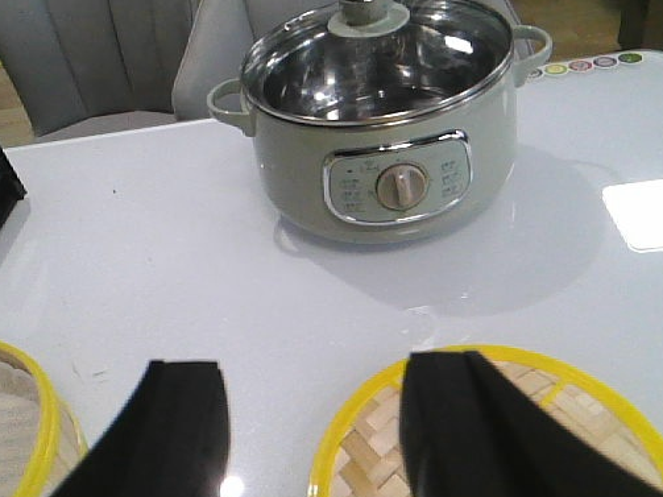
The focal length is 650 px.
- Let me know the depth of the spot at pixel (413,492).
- About 3.9 inches.
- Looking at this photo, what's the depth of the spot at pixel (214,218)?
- About 26.0 inches.
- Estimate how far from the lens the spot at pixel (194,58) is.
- About 33.8 inches.
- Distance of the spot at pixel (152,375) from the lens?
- About 3.9 inches.
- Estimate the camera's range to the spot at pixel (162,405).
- About 3.5 inches.
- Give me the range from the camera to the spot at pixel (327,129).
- About 19.6 inches.
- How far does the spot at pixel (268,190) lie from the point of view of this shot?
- About 23.6 inches.
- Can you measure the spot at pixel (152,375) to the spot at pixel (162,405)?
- About 0.4 inches.
